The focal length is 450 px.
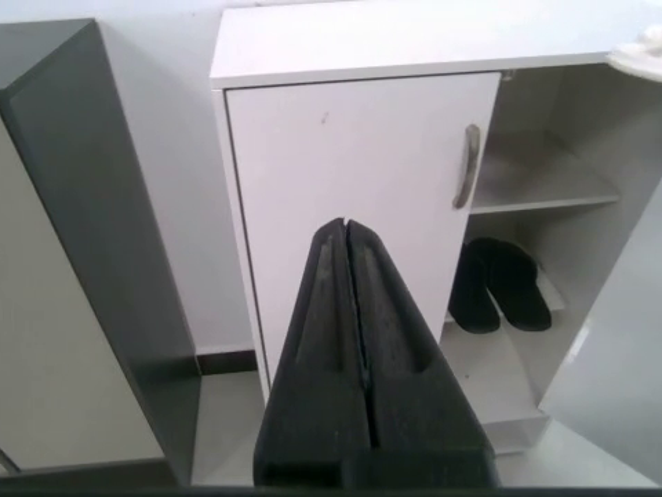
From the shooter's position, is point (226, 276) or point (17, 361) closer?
point (17, 361)

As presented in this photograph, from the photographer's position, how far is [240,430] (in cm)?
86.5

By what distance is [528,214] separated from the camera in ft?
2.49

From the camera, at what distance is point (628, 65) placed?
35.5 cm

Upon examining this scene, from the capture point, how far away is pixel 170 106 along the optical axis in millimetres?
607

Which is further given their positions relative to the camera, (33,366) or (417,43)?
(33,366)

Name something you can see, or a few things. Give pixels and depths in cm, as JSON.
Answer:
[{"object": "black slippers", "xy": [499, 282], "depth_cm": 69.1}, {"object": "shelf", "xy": [531, 180], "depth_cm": 58.1}]

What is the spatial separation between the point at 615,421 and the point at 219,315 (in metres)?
0.68

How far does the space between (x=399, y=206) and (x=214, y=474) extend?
64.0 cm

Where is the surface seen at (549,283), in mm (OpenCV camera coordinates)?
(336, 55, 703)

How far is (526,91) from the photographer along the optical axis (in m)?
0.66

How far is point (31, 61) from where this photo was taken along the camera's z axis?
0.39 metres

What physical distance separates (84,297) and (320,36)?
1.181ft

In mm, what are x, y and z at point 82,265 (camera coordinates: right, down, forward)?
(-258, 18, 449)

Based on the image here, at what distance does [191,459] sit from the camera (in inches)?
31.70

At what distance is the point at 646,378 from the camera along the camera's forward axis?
1.965ft

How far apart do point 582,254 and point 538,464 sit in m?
0.43
